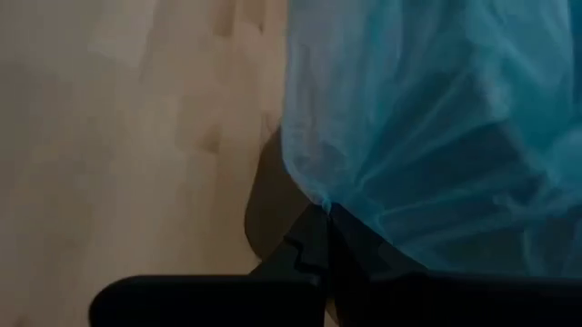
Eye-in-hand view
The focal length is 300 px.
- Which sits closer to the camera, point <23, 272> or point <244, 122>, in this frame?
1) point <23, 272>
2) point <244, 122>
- 1)
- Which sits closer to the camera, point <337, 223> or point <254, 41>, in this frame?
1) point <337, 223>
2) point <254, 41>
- 1)
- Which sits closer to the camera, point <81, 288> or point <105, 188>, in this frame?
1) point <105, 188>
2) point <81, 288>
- 2)
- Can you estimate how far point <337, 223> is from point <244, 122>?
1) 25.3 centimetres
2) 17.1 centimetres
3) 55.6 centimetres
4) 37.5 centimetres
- 1)
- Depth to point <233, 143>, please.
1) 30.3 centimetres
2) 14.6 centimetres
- 1)
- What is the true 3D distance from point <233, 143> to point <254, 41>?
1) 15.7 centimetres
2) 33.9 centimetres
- 1)
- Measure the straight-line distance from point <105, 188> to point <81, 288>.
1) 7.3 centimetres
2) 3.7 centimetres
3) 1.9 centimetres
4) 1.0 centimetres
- 1)
